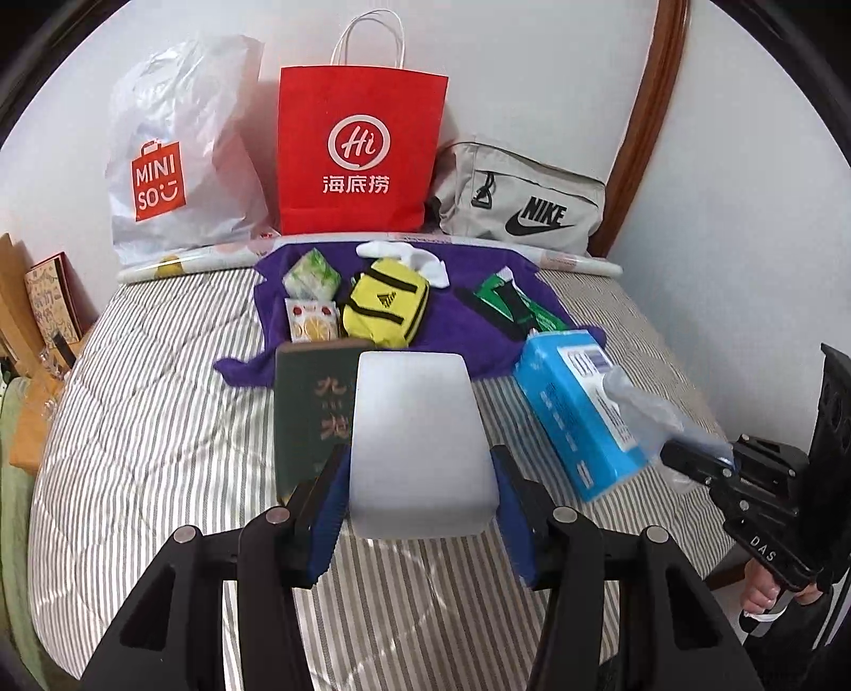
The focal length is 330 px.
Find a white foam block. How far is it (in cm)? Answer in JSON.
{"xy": [424, 478], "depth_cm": 10.3}
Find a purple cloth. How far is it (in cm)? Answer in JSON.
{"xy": [450, 327], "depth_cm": 36.3}
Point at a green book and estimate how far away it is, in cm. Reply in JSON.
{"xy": [314, 375], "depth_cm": 21.5}
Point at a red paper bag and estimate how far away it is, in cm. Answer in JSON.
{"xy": [356, 131], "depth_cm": 34.9}
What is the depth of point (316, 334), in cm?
29.0
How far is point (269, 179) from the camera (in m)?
0.399
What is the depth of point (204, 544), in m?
0.064
